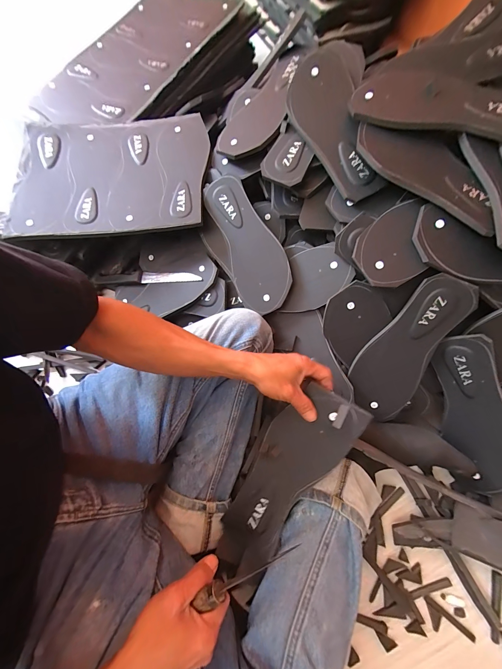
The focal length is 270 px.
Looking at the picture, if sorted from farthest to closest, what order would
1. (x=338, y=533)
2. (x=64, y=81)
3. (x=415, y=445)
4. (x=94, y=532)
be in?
1. (x=64, y=81)
2. (x=415, y=445)
3. (x=338, y=533)
4. (x=94, y=532)

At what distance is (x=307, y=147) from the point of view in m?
0.447

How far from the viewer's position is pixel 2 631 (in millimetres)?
277

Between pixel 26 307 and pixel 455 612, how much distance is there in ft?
2.279

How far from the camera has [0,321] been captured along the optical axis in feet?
0.883

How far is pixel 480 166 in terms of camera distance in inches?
14.48

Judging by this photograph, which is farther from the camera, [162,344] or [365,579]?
[365,579]

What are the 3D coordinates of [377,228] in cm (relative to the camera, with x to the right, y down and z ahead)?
(18.7, -15.7, 40.3)

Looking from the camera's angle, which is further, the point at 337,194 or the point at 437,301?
the point at 337,194

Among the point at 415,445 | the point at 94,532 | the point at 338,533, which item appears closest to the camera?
the point at 94,532

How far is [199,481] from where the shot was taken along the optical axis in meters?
0.420

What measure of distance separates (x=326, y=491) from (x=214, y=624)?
203 millimetres

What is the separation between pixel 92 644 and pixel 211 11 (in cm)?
112.3

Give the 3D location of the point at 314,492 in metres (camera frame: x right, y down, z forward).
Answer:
(0.094, 0.232, 0.400)

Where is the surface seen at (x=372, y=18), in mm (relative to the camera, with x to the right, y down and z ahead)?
(316, -822, 707)

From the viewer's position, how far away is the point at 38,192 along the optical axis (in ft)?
1.655

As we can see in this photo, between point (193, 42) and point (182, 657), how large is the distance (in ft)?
3.364

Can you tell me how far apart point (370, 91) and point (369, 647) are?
815 millimetres

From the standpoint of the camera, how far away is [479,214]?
0.354 m

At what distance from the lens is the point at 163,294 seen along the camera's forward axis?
53.3 cm

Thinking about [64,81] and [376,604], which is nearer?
[376,604]

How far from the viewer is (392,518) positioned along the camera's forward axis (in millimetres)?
448

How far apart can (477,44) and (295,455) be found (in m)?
0.659
